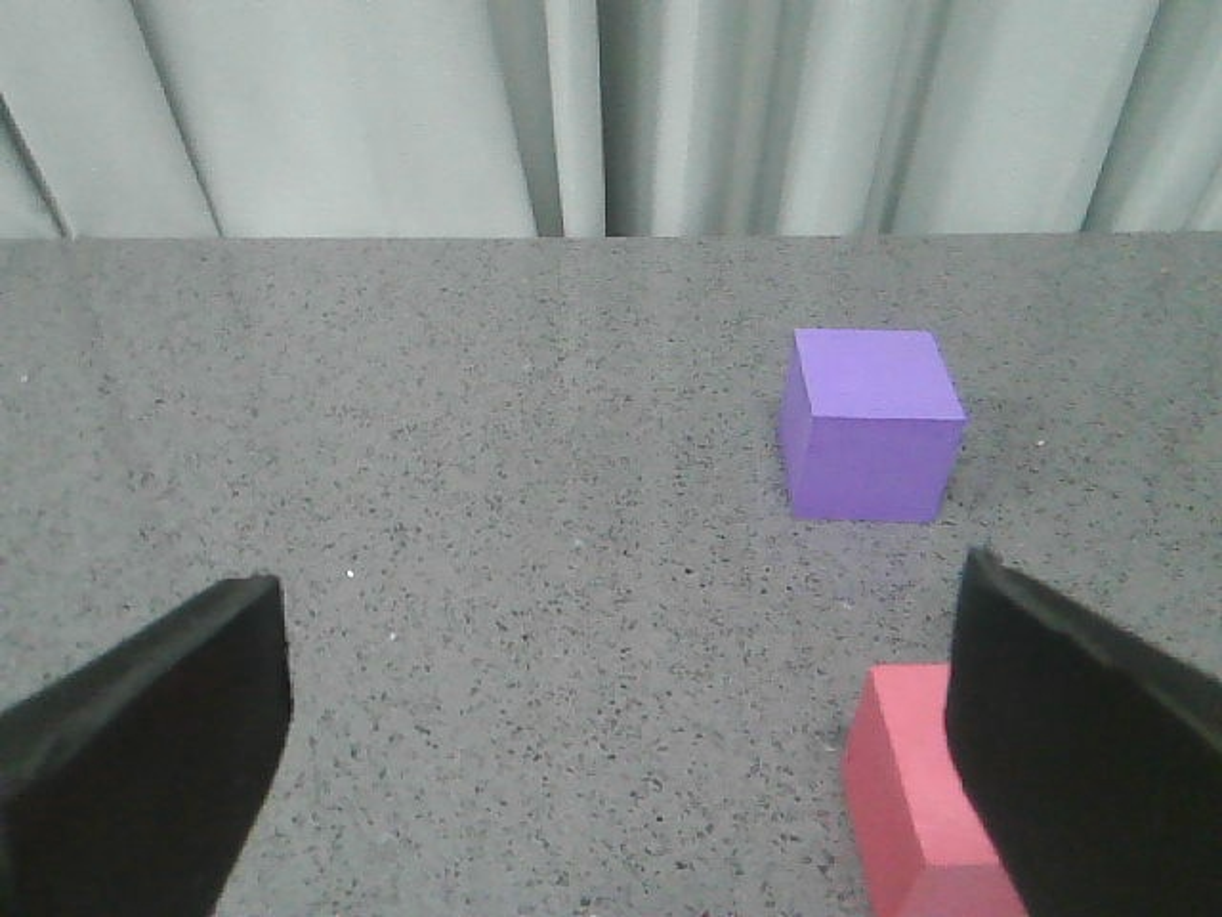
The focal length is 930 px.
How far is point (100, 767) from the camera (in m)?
0.066
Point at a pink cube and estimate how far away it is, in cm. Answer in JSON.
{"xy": [930, 864], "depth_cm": 24.1}
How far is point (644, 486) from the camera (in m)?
0.425
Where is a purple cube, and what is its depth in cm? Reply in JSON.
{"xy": [871, 411], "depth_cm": 37.4}
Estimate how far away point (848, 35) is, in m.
0.529
